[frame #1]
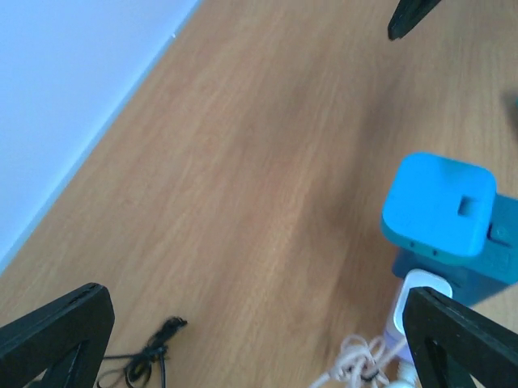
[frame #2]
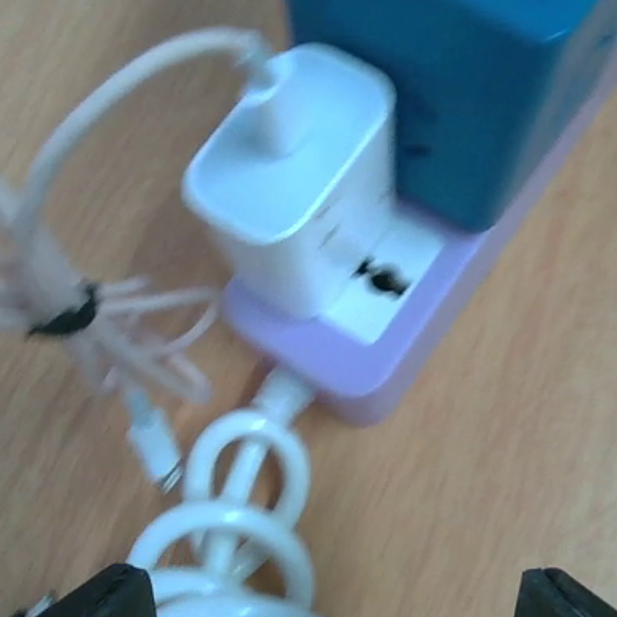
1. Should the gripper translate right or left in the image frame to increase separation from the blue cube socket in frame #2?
left
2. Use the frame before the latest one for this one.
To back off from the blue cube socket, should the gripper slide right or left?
left
